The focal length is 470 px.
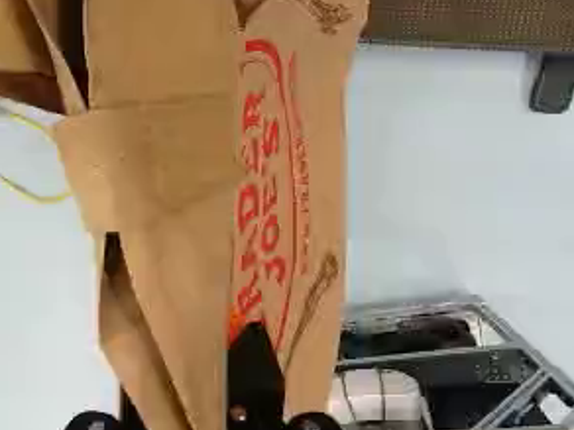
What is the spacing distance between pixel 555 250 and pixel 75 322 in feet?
4.042

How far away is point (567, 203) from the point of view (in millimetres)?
1161

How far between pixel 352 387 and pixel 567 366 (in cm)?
69.4

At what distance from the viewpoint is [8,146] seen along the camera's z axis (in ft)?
3.965

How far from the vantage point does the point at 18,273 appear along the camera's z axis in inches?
49.48

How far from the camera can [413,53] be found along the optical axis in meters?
1.132

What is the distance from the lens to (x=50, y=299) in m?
1.263

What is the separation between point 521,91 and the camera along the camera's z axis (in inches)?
44.66

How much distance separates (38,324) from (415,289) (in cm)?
105.0

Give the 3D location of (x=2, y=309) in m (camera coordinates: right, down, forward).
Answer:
(-0.848, 0.286, 1.273)

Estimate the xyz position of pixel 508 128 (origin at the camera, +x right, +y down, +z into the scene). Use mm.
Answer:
(481, -189, 1146)

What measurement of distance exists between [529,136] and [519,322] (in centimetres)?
43.1

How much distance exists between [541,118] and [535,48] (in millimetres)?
716

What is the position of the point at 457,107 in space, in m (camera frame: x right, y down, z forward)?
(0.374, -0.241, 1.144)

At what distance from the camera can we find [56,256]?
124.5 centimetres

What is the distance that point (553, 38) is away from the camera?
49.2cm

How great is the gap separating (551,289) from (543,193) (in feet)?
0.735

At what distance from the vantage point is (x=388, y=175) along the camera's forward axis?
1.172 meters
